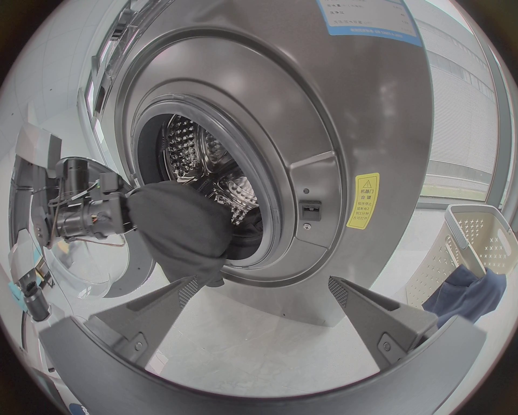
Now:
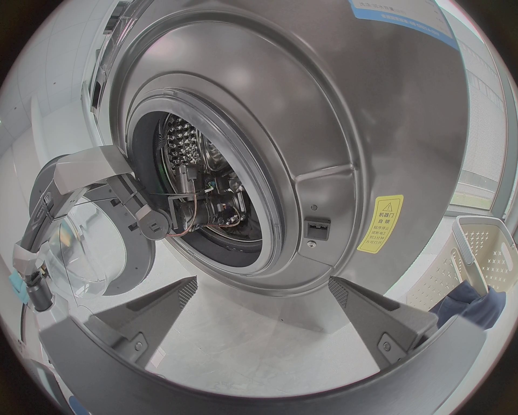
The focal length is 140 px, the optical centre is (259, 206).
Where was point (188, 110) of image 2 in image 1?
[196, 112]
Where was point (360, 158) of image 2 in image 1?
[340, 146]
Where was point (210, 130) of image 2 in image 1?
[216, 128]
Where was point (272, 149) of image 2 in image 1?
[268, 143]
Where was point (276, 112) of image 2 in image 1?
[271, 112]
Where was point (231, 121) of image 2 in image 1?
[233, 121]
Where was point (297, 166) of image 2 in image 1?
[290, 155]
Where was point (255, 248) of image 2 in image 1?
[255, 241]
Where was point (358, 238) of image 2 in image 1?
[346, 216]
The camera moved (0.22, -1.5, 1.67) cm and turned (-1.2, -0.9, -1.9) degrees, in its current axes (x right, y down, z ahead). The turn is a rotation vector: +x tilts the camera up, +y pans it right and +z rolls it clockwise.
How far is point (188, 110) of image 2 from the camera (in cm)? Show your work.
Match in image 1: (196, 112)
Lens distortion: too large to triangulate
Depth ≈ 8.9 cm
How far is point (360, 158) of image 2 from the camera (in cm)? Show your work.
Match in image 1: (340, 146)
Lens distortion: too large to triangulate
Depth ≈ 6.3 cm
